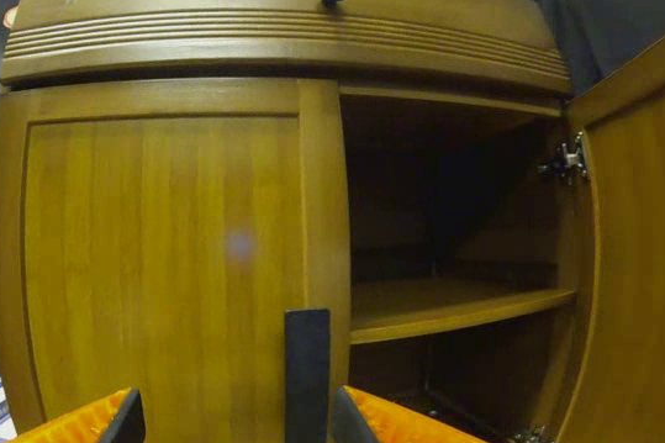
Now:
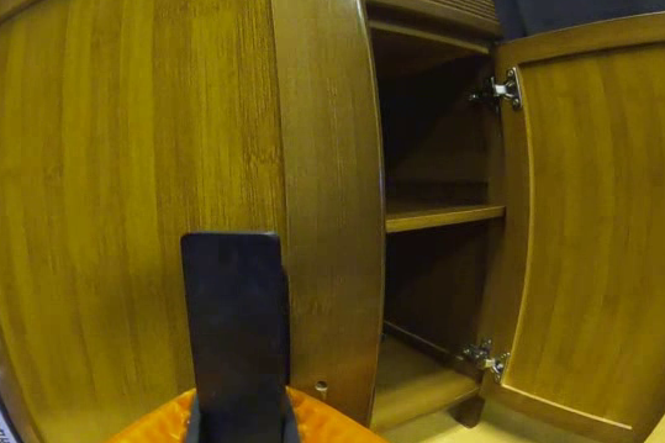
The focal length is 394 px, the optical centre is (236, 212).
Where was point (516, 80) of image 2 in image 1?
[583, 146]
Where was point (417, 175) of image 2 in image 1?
[488, 255]
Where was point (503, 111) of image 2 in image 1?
[576, 184]
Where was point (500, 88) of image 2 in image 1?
[571, 157]
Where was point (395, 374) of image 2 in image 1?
out of view
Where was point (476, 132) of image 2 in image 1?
[549, 208]
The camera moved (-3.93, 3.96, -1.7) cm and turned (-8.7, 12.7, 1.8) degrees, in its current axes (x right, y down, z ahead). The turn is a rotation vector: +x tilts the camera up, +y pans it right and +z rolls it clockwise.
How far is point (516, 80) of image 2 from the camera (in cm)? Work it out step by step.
Match in image 1: (583, 146)
Lens distortion: too large to triangulate
Depth ≈ 32.2 cm
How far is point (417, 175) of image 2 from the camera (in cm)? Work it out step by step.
Match in image 1: (488, 255)
Lens distortion: too large to triangulate
Depth ≈ 53.0 cm
